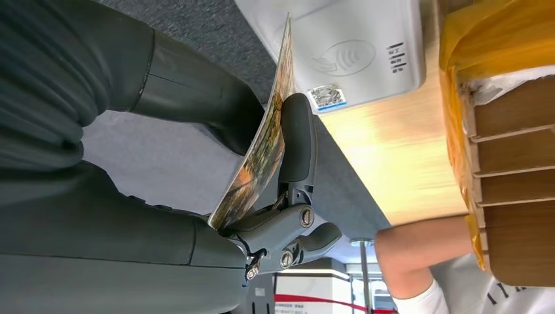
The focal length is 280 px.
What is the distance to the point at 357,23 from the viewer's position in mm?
150

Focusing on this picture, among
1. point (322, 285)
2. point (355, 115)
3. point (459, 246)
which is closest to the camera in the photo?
point (355, 115)

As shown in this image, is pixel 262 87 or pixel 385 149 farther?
pixel 262 87

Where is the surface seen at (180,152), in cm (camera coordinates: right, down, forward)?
(-68.1, -5.4, 198.5)

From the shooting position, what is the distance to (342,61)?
0.570ft

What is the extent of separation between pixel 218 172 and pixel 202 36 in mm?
1274

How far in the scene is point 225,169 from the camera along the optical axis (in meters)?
2.187

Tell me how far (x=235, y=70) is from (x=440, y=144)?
1089mm

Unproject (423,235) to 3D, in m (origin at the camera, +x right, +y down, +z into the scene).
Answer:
(0.266, 0.137, 0.508)

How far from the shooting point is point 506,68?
0.131 meters

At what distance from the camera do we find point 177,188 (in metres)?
2.662

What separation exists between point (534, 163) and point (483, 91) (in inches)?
1.85

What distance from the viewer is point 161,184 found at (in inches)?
102.18

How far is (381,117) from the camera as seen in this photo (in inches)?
10.58

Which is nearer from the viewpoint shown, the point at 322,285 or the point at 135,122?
the point at 135,122

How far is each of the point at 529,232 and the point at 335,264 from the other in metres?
5.611

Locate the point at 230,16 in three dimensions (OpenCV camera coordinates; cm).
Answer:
(-17.0, -52.9, 103.2)

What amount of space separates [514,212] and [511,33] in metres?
0.156

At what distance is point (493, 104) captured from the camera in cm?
15.0

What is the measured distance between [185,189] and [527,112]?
2708 mm

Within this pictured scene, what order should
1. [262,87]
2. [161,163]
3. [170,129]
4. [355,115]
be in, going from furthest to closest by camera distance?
[161,163]
[170,129]
[262,87]
[355,115]

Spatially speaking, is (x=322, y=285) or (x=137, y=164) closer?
(x=137, y=164)

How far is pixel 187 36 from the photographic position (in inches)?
44.16
